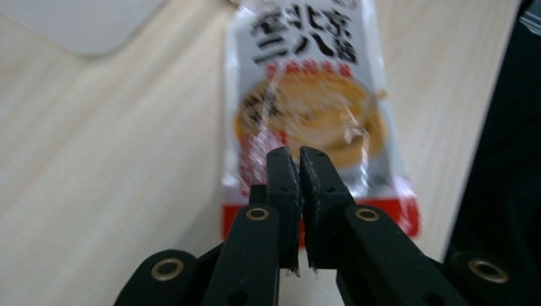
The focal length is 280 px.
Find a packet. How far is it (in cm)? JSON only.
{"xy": [306, 98], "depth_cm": 13.8}
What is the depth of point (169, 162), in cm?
14.0
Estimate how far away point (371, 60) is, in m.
0.157
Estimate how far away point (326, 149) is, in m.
0.134
